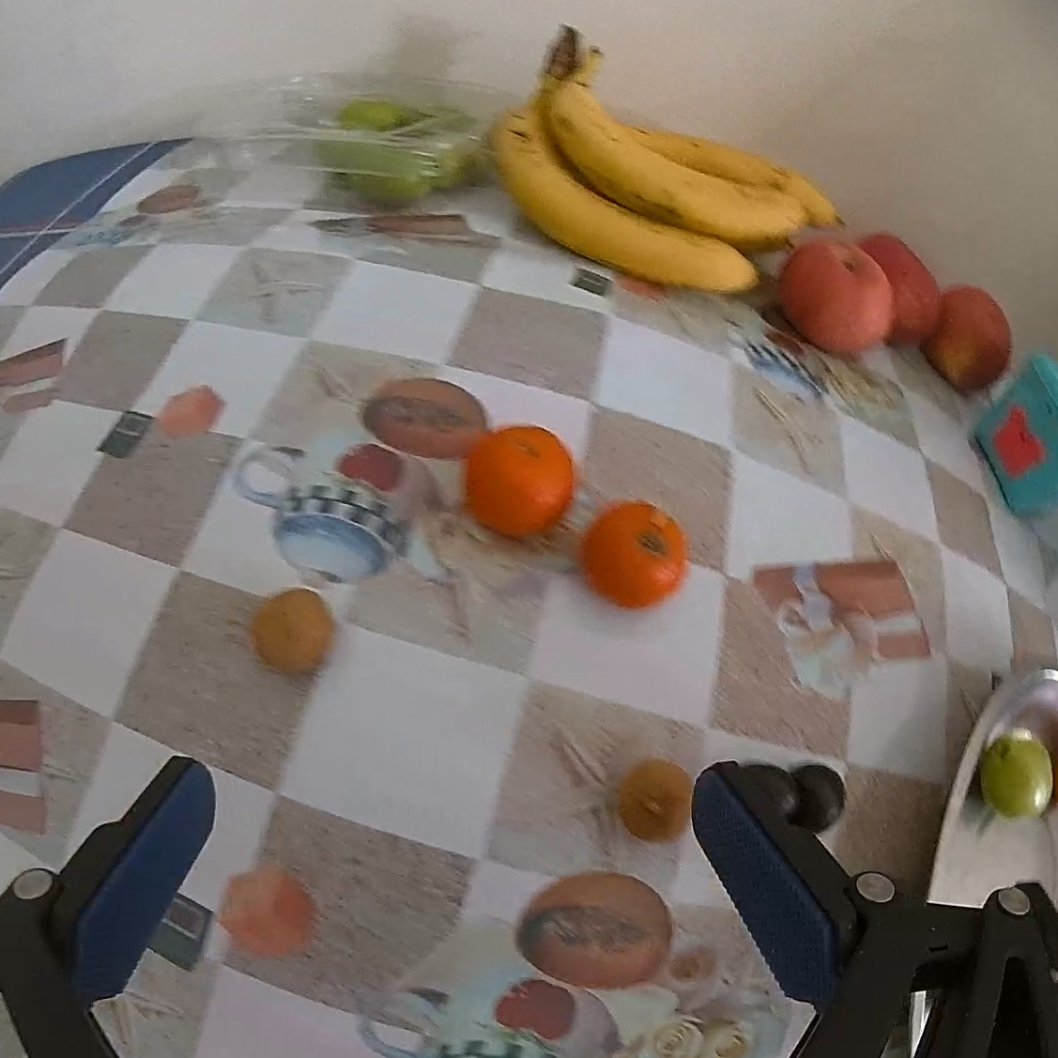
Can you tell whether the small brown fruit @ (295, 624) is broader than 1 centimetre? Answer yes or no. Yes.
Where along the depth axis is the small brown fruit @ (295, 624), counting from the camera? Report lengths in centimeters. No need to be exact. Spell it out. Seventeen centimetres.
